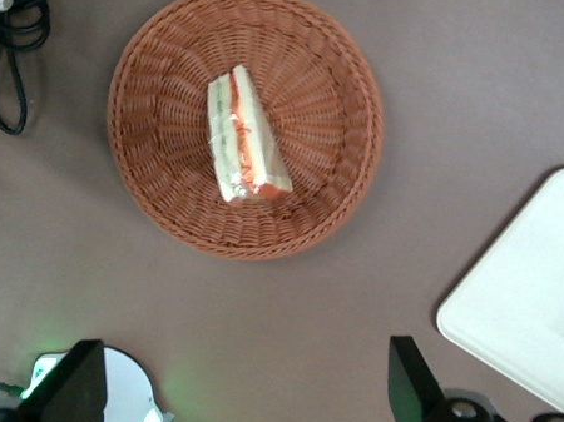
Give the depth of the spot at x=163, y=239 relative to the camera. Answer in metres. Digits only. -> 0.628
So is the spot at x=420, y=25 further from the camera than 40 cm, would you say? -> Yes.
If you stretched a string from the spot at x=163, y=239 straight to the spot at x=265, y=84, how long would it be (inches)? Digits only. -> 9.4
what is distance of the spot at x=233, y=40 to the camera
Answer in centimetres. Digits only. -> 52.8
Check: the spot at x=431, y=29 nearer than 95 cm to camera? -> Yes.
